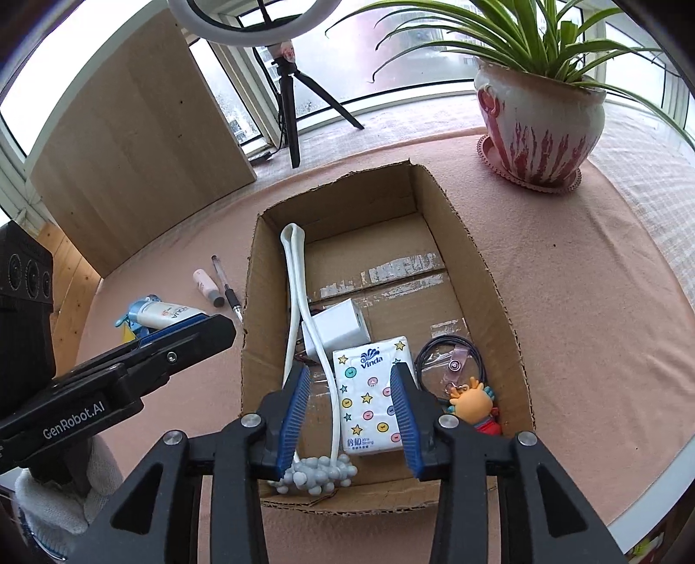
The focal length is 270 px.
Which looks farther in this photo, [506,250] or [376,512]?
[506,250]

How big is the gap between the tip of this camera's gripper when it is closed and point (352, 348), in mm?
55

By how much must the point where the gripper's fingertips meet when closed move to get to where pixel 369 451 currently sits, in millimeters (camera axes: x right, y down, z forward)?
(12, 58, 21)

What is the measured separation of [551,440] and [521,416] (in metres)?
0.072

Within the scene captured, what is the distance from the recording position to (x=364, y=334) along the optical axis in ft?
0.644

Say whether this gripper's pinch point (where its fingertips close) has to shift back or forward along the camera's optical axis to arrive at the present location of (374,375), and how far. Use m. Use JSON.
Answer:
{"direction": "forward", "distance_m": 0.040}

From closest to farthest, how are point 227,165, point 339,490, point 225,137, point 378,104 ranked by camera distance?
point 339,490, point 225,137, point 227,165, point 378,104

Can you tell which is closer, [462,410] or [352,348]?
[462,410]

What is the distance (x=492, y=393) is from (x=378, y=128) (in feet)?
1.463

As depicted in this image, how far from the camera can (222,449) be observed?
2.43 inches

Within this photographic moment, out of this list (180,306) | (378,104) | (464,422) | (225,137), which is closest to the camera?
(464,422)

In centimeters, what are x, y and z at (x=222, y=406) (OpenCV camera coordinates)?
(-12.7, 10.5, 23.2)

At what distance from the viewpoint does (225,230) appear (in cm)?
37.0

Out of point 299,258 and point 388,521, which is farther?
point 299,258

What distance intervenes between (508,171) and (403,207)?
0.534 feet

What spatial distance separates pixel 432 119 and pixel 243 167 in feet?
1.136

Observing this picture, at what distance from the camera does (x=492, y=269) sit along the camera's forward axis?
0.717ft

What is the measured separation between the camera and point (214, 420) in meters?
0.227

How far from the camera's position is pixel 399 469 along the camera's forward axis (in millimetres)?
162

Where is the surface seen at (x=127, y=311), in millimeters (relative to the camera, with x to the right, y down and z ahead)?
(-416, 20, 377)

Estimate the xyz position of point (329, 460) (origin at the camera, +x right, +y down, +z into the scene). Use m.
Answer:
(-0.012, 0.097, 0.143)

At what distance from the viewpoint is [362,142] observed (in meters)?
0.388

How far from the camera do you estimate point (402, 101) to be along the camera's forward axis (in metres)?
0.431

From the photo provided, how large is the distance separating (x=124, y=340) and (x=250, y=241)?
28.1cm

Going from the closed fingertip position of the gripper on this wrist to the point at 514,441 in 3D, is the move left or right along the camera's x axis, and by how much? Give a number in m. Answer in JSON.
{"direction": "right", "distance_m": 0.050}

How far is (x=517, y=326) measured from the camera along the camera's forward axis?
18.8 cm

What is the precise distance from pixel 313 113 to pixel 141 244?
483 mm
